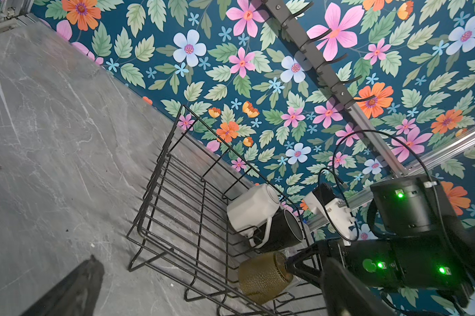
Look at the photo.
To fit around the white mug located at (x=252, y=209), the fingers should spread 4.8 inches.
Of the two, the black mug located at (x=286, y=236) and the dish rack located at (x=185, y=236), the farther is the black mug.
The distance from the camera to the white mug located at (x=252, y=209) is 20.2 inches.
